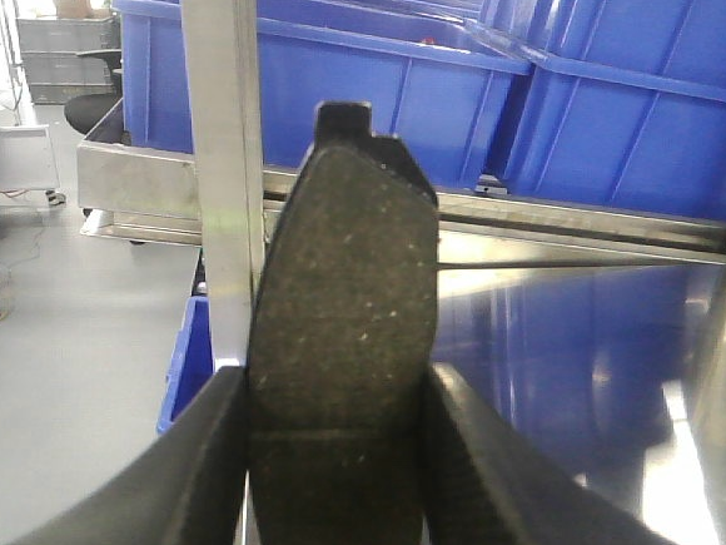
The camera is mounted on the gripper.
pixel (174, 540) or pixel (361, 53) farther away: pixel (361, 53)
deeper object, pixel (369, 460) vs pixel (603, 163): pixel (603, 163)
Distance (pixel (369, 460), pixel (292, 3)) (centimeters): 90.5
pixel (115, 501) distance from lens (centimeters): 7.3
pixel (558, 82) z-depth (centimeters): 70.5
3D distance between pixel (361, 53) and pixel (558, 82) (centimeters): 22.6
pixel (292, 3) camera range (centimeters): 90.8
